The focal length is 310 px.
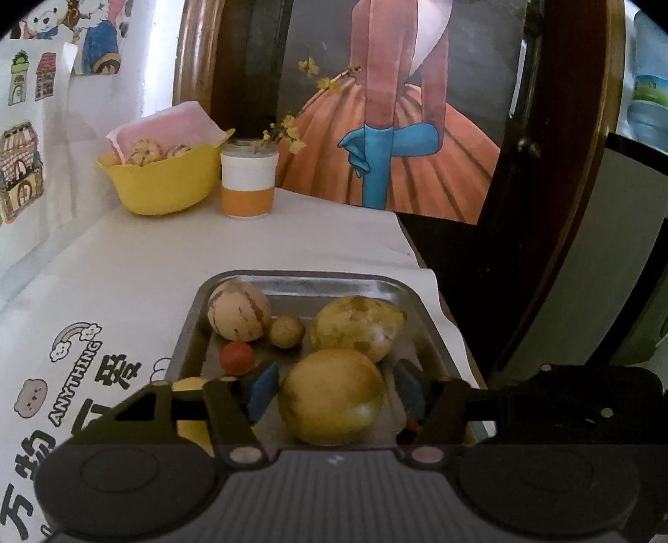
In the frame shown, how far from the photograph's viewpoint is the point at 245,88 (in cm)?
59.5

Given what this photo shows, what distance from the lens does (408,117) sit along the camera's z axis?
0.653 m

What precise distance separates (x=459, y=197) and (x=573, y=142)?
0.366 meters

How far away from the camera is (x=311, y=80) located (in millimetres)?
595

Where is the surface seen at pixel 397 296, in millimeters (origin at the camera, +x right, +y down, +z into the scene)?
(59, 6, 294)

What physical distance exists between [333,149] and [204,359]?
635mm

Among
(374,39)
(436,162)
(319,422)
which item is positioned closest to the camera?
(319,422)

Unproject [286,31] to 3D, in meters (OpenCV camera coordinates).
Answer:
(-0.116, -0.596, 0.520)

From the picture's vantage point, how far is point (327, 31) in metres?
0.523

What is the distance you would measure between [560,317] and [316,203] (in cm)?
63.9

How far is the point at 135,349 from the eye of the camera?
0.201 metres

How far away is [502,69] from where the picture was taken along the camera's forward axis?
1.849 ft

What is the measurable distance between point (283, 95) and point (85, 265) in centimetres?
57.0

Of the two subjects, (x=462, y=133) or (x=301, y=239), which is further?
(x=462, y=133)

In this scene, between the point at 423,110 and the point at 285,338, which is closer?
the point at 285,338

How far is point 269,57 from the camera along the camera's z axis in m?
0.555

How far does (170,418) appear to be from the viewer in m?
0.071

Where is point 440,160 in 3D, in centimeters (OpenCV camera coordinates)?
(26.7, -33.3, 71.6)

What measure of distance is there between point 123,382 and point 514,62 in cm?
98.5

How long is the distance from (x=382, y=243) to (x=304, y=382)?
12.20 inches

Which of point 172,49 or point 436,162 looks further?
point 436,162

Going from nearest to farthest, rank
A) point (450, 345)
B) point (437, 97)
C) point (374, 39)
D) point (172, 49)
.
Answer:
1. point (450, 345)
2. point (172, 49)
3. point (374, 39)
4. point (437, 97)

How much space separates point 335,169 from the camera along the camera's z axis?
72.8cm
